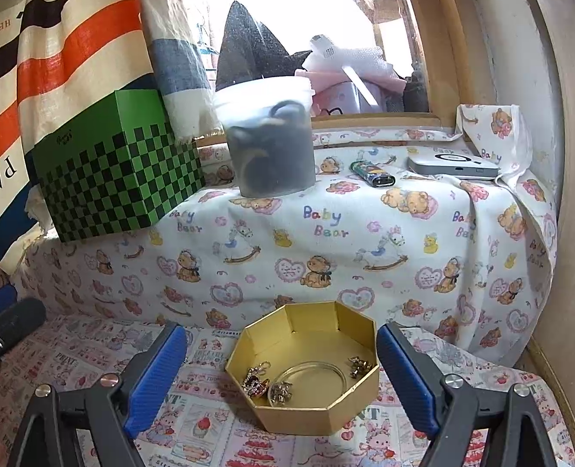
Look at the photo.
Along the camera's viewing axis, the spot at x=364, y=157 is 0.290 m out.
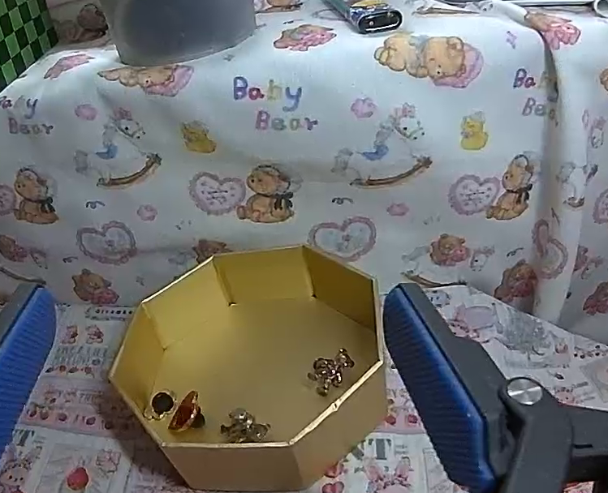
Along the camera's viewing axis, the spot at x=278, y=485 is 0.191 m out.
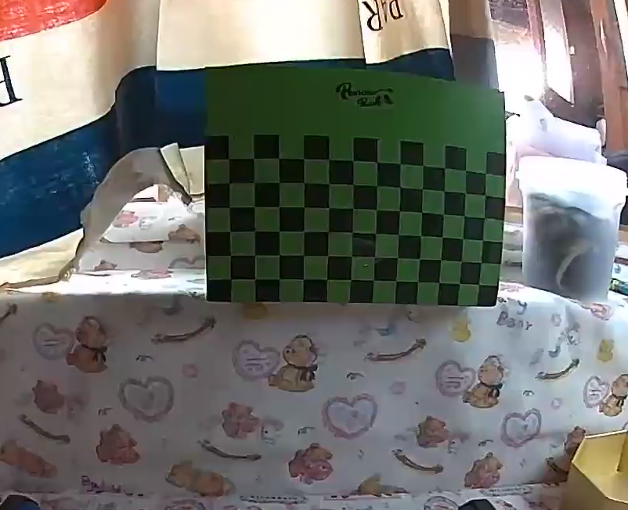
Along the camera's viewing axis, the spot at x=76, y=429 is 0.276 m out.
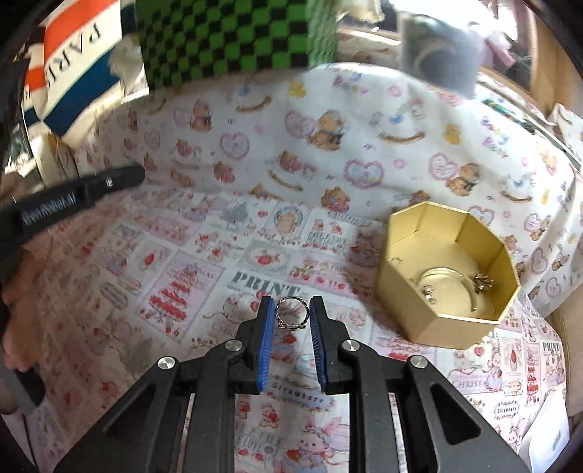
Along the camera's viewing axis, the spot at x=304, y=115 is 0.166 m out.
